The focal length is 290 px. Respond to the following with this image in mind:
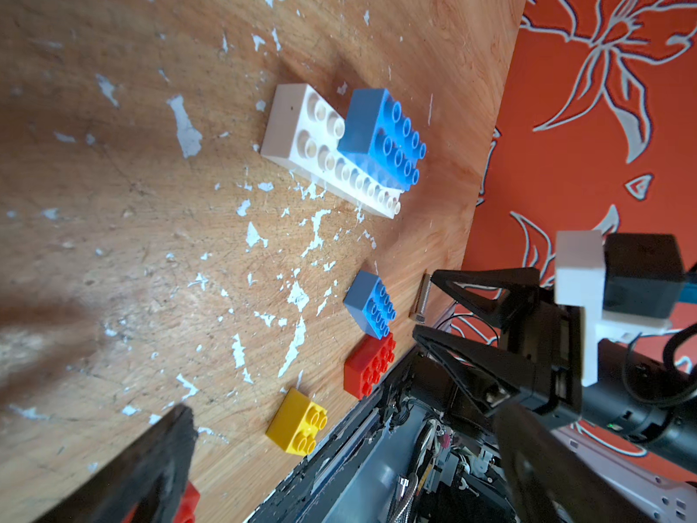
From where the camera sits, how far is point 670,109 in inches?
19.88

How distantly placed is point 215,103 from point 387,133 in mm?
83

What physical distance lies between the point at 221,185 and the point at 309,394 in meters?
0.170

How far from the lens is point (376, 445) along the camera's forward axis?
42.8 centimetres

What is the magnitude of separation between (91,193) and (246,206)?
59mm

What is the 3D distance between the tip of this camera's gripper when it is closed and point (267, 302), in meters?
0.083

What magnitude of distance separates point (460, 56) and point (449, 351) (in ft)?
0.960

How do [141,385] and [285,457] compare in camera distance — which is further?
[285,457]

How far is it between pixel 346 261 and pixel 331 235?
0.106ft

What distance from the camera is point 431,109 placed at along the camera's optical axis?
0.960ft

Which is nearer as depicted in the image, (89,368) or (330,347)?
(89,368)

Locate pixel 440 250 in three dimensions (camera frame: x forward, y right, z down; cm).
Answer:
(45.9, 14.1, -1.7)

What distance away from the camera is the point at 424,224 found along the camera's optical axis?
36.3 cm

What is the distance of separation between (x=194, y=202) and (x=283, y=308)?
82mm

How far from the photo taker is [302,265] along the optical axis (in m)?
0.182

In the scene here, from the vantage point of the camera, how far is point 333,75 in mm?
161

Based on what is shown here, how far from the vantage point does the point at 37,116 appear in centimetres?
7.2

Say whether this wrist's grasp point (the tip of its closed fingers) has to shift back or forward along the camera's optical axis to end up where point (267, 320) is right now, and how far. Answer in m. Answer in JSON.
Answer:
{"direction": "forward", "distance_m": 0.071}

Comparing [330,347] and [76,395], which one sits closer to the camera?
[76,395]

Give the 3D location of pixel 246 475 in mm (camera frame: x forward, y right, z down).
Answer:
(188, -66, 128)

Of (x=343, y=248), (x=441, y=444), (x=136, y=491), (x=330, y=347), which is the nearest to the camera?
(x=136, y=491)

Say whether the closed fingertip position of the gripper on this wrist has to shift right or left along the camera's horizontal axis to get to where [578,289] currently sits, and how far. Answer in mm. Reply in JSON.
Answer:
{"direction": "right", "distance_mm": 152}

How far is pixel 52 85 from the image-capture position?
7.3 cm

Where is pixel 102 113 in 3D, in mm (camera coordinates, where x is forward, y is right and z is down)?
(82, -73, -41)

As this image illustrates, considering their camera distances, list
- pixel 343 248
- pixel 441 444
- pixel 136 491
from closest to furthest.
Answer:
pixel 136 491, pixel 343 248, pixel 441 444

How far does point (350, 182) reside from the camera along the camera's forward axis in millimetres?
165

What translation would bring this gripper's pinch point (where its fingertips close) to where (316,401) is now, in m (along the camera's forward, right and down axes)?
(0.146, -0.022, 0.059)
